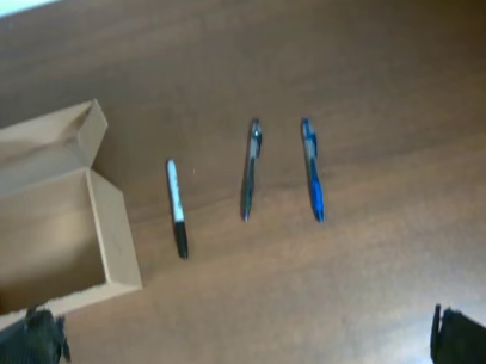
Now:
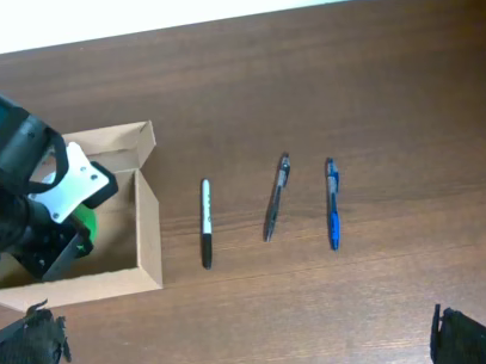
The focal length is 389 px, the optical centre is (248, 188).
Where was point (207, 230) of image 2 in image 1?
[179, 218]
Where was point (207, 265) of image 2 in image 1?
[184, 256]
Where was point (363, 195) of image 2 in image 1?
[346, 155]
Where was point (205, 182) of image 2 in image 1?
[171, 162]
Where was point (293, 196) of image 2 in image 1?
[268, 166]
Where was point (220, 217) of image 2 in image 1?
[191, 200]
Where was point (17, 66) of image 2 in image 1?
out of view
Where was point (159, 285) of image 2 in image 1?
[136, 285]
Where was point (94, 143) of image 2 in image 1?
[38, 138]
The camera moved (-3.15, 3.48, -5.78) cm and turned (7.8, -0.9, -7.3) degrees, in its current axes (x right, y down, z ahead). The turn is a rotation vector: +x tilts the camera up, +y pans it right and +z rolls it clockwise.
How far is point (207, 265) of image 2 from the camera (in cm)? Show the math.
In image 1: (184, 256)
Lens distortion: small
Corrected for the turn = (184, 256) rotated by (-7.8, 0.9, 7.3) degrees = (176, 303)
Disparity in y = 303 - 265 = 38 px
Pixels from centre = 303 - 188 = 115 px
Depth = (focal length · move down - pixels from centre · move ahead) / disparity = (389 · 3.48 - 115 · (-5.78)) / 38 = (1353.72 - (-664.7)) / 38 = 2018.42 / 38 = 53.1 cm
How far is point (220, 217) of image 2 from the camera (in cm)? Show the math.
In image 1: (191, 200)
Lens distortion: small
Corrected for the turn = (191, 200) rotated by (-7.8, 0.9, 7.3) degrees = (192, 246)
Disparity in y = 246 - 217 = 29 px
Pixels from centre = 246 - 188 = 58 px
Depth = (focal length · move down - pixels from centre · move ahead) / disparity = (389 · 3.48 - 58 · (-5.78)) / 29 = (1353.72 - (-335.24)) / 29 = 1688.96 / 29 = 58.2 cm
